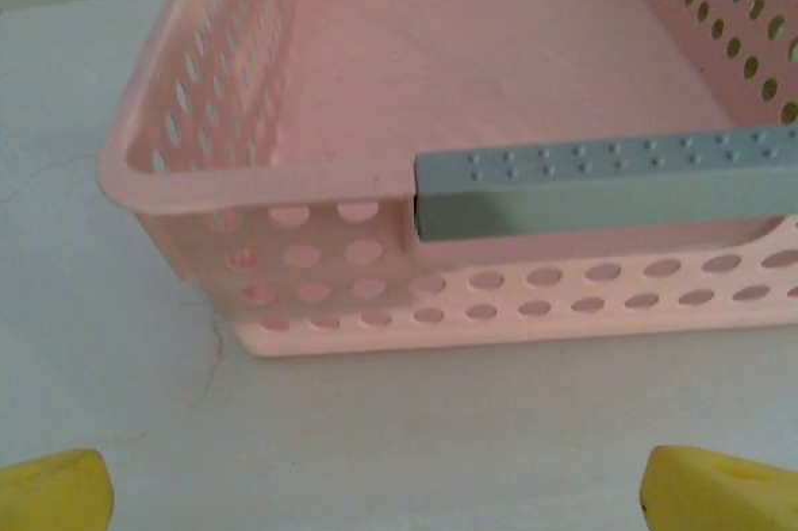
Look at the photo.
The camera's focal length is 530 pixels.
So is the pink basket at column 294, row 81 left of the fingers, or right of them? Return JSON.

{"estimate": "left"}

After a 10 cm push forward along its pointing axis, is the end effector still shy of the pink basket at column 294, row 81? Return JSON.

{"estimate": true}

